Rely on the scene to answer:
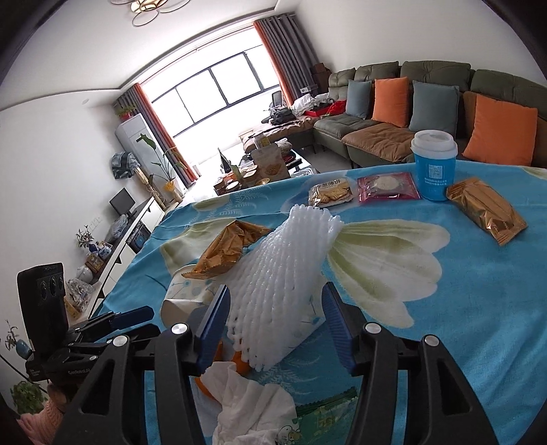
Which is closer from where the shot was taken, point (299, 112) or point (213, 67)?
point (299, 112)

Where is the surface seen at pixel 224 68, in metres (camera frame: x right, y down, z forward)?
(-1.038, -3.427, 3.165)

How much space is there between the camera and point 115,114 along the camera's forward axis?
2236mm

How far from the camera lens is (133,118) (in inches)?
86.91

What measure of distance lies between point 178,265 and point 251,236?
0.15 metres

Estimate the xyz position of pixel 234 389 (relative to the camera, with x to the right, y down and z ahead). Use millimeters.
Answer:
(-25, 95, 104)

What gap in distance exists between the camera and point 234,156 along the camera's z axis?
347.5cm

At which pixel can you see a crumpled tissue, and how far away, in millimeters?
(246, 397), 95 millimeters

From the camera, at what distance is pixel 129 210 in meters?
2.25

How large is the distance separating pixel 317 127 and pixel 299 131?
22.5 centimetres

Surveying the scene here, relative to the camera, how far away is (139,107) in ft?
7.62

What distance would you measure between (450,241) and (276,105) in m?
3.83

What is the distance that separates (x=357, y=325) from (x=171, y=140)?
354.9 centimetres

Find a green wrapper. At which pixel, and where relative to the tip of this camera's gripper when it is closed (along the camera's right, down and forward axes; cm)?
(324, 407), offset (2.9, 6.6, -3.6)

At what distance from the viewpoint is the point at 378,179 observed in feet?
0.77

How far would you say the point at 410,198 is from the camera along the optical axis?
19.4 cm

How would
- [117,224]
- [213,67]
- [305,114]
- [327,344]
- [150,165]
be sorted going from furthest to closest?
[213,67] > [150,165] > [305,114] > [117,224] > [327,344]

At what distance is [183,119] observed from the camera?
364.1 centimetres

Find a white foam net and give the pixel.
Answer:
(283, 274)

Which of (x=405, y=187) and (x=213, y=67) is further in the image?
(x=213, y=67)

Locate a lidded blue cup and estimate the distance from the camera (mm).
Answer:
(434, 164), 152 mm
